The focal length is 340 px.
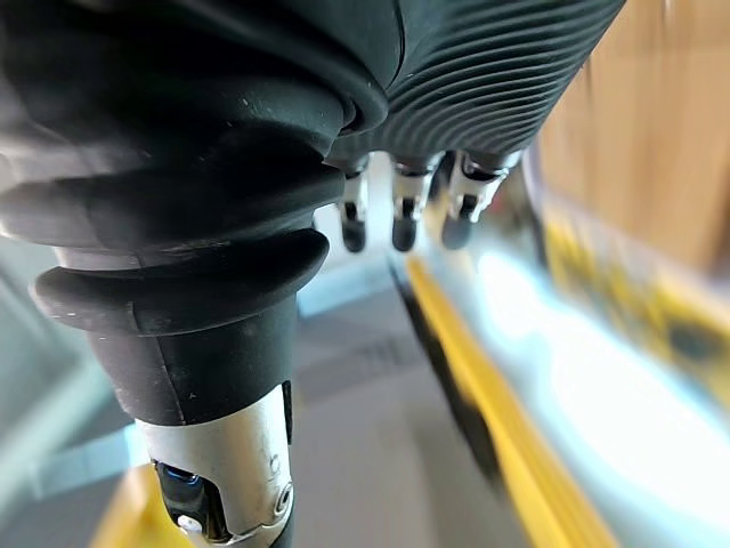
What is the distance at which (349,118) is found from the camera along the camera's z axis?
65mm

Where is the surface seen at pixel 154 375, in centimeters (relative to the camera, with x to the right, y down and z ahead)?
(-3.9, 1.7, 6.7)

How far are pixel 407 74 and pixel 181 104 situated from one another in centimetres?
4.2

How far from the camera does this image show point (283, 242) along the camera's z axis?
6.6 cm

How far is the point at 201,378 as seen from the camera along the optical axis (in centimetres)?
6.9

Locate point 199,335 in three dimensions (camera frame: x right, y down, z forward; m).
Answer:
(-0.030, 0.009, 0.065)

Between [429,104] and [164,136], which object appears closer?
[164,136]

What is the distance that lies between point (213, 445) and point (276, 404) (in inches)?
0.62

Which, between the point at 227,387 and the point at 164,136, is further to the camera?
the point at 227,387

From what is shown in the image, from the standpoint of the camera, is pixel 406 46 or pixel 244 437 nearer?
pixel 406 46

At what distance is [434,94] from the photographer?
7.3 cm

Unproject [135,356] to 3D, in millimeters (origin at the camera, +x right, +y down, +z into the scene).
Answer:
(-42, 13, 65)

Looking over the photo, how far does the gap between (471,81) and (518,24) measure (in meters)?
0.013

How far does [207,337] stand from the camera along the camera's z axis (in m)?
0.066

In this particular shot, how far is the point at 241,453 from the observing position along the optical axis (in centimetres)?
8.0

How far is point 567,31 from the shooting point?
0.201 feet

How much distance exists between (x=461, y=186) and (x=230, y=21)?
0.131m

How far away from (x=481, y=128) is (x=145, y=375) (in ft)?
0.310

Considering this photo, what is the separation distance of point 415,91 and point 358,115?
0.016m

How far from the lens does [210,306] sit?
5.9 cm

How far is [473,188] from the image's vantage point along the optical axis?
0.153 metres
